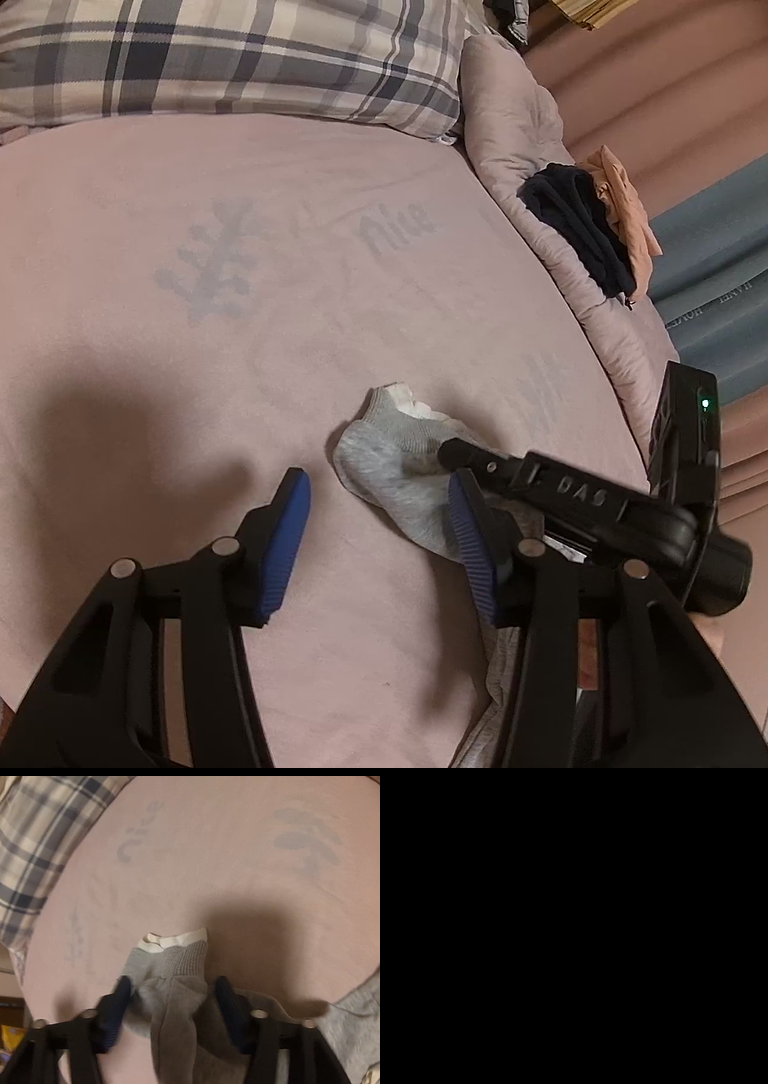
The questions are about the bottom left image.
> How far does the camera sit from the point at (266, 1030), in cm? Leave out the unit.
6.4
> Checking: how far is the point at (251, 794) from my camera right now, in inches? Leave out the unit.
7.0
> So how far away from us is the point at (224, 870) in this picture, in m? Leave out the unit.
0.166
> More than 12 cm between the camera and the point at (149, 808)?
Yes.
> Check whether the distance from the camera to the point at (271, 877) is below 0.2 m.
Yes.
